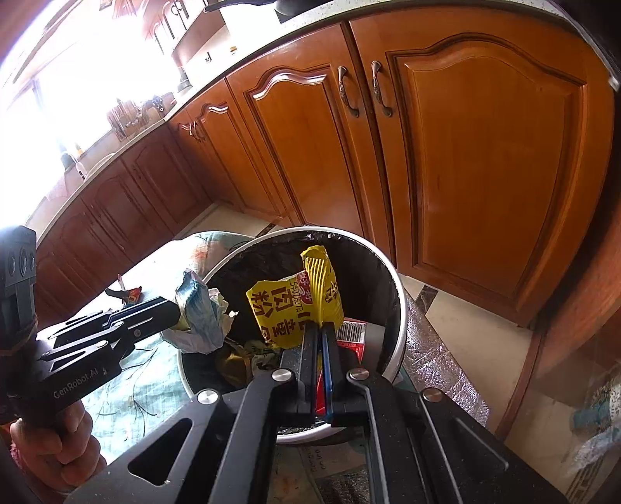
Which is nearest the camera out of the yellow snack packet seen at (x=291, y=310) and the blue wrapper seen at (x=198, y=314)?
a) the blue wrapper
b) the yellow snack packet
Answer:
b) the yellow snack packet
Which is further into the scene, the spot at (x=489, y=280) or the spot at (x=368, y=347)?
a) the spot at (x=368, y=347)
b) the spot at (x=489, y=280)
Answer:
b) the spot at (x=489, y=280)
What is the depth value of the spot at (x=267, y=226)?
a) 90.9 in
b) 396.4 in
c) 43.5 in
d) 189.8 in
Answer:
c) 43.5 in
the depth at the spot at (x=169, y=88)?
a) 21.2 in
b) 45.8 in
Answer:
b) 45.8 in
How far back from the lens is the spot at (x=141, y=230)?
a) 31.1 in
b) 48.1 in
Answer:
b) 48.1 in
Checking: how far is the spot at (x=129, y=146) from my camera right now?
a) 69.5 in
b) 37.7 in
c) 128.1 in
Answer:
b) 37.7 in
